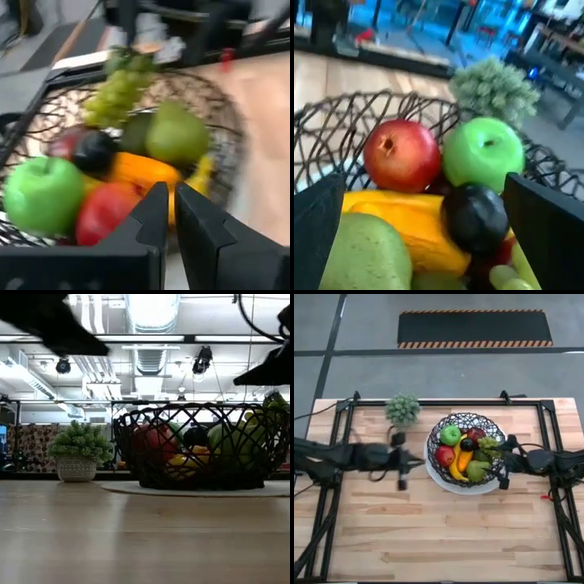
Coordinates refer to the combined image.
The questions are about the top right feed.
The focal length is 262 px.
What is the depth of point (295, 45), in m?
0.584
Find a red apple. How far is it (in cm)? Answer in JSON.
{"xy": [400, 153], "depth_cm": 24.2}
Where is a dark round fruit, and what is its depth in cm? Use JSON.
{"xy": [475, 213], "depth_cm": 20.3}
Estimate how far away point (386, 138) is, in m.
0.247
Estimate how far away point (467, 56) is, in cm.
377.9
